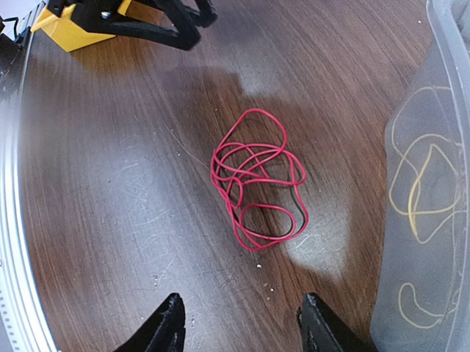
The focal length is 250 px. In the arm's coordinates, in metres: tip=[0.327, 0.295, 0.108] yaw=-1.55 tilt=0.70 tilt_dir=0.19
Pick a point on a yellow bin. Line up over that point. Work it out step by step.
Yellow bin: at (64, 32)
Spot straight below the gripper: (260, 276)
Offset right in the image: about -0.245 m
Offset up in the image: about 0.285 m
Image right, in the arm's axes = (cos(yaw), sin(yaw)) = (cos(-1.55), sin(-1.55)) = (0.021, -1.000)
Image up, in the arm's axes = (-sin(yaw), cos(yaw)) = (1.000, 0.021)
Move = offset right * image right + offset up * image up = -0.245 * (0.021, -1.000) + 0.285 * (1.000, 0.021) = (0.280, 0.251) m
Goal = tip + move = (0.327, 0.295) + (0.280, 0.251) = (0.607, 0.546) m
Distance to move = sqrt(0.280^2 + 0.251^2) = 0.376 m
Lined up already (within 0.02 m)? 0.376 >= 0.02, so no
